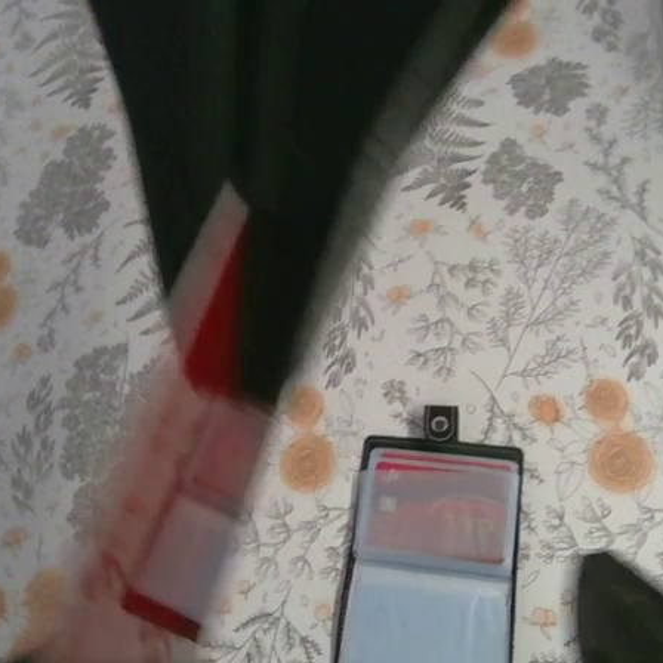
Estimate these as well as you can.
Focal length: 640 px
Q1. sideways offset the card holder at (423, 629) vs gripper
Reply in plain English.
A1. Maybe 0.9 in right.

Q2. Teleop check — nudging the hand 20 in forward, would it still be short of the card holder at (423, 629)? (yes/no)
A2. no

